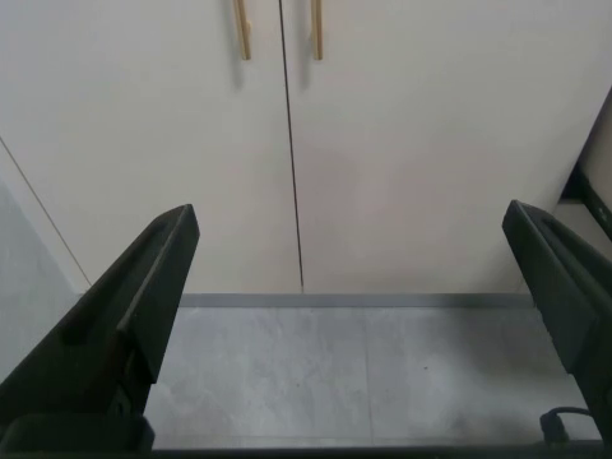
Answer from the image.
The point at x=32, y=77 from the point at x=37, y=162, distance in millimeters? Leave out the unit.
134
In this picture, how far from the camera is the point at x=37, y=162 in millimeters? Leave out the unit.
604
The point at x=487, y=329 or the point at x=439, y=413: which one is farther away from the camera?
point at x=487, y=329
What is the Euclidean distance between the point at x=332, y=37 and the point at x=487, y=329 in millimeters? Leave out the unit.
640
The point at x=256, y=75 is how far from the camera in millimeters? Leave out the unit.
501
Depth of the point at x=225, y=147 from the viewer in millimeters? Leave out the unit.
571
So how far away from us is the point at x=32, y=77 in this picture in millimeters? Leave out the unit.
518
